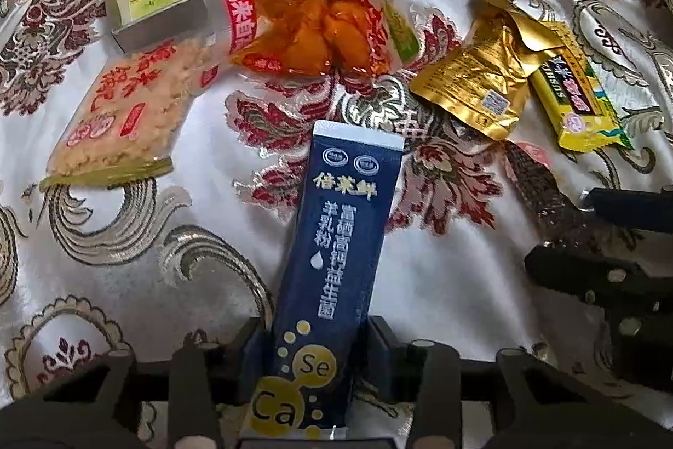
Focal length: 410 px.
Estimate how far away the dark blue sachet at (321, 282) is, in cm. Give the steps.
Actual span ≈ 3.4 cm
Edge pixels: (282, 274), (372, 293)
Span in pixels = √((372 − 282)² + (293 − 274)²) = 92 px
Depth = focal length × actual span / span in pixels = 410 × 3.4 / 92 = 15.2 cm
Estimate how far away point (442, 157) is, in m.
0.20
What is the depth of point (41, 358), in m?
0.14
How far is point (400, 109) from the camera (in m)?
0.21
